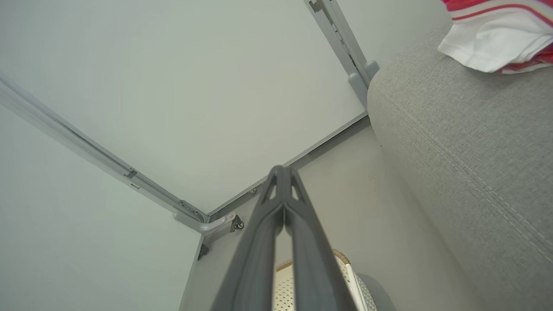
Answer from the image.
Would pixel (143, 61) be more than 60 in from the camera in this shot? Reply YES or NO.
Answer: NO.
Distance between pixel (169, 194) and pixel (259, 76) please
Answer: 709 mm
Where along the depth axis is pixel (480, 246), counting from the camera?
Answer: Approximately 199 mm.
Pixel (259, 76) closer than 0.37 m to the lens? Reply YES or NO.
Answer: NO.
